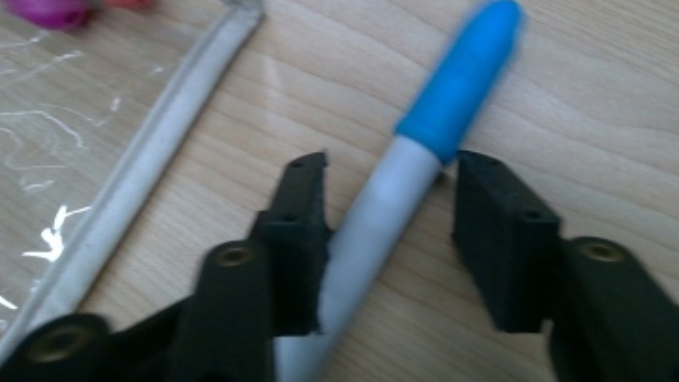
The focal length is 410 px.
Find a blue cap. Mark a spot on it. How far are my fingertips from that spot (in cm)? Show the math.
Where the fingertips would meet: pixel (388, 180), depth ≈ 11.2 cm
Blue cap: pixel (461, 72), depth ≈ 10.7 cm
Forward = object depth - fingertip depth = 10.7 - 11.2 = -0.5 cm
Right of the fingertips ≈ 1.9 cm
Down from the fingertips ≈ -2.8 cm
Distance = sqrt(forward^2 + right^2 + down^2) = sqrt((-0.5)^2 + 1.9^2 + (-2.8)^2) = 3.4 cm
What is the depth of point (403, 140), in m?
0.107
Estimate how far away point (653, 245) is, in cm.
10.6
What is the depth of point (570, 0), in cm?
12.1
